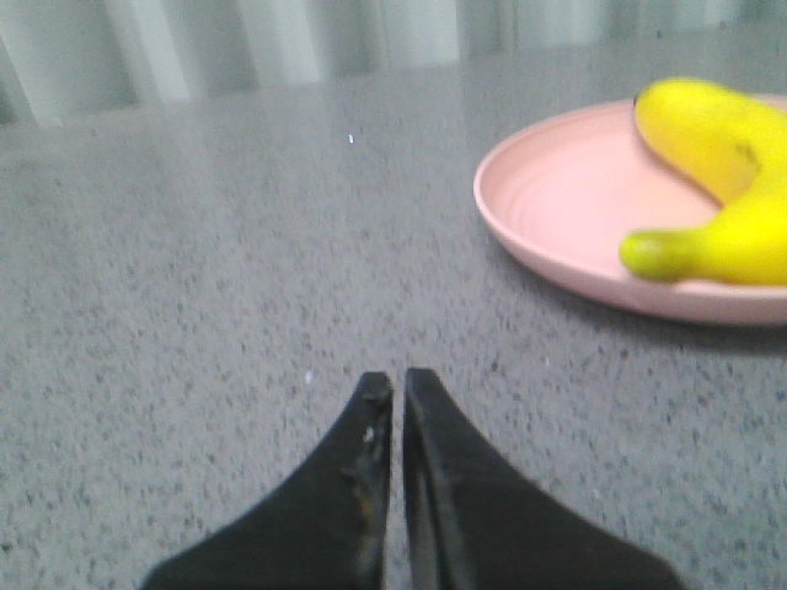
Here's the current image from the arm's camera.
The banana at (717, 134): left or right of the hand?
right
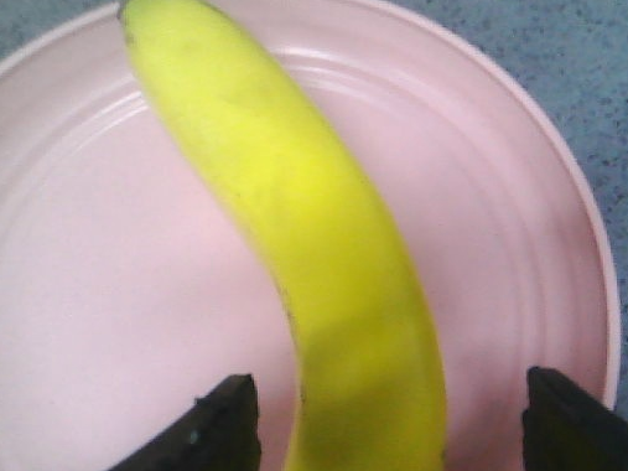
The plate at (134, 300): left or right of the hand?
left
